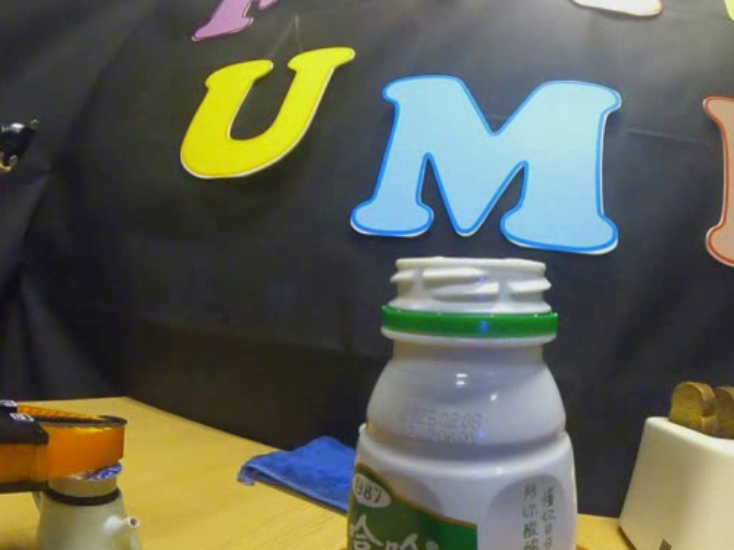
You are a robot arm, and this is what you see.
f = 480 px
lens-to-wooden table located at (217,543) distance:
34.1 centimetres
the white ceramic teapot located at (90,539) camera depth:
22.7 centimetres
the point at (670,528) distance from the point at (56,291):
104.6 centimetres
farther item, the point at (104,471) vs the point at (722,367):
the point at (722,367)
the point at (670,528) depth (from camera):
28.5 centimetres
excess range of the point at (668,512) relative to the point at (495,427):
21.8 centimetres
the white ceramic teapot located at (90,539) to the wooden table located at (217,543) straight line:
14.7 centimetres
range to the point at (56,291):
79.1 centimetres
